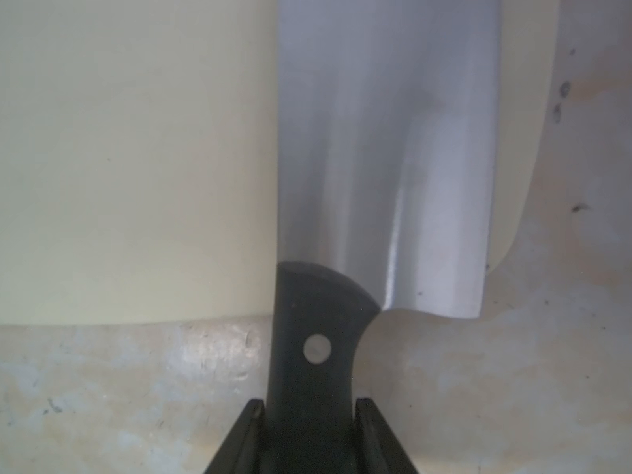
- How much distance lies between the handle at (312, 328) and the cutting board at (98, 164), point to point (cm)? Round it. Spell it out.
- nine centimetres
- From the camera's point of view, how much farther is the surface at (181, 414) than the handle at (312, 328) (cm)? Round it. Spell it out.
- three centimetres
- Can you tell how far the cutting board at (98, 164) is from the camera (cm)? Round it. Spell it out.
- nine centimetres
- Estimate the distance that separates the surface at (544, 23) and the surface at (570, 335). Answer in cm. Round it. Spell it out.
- ten centimetres
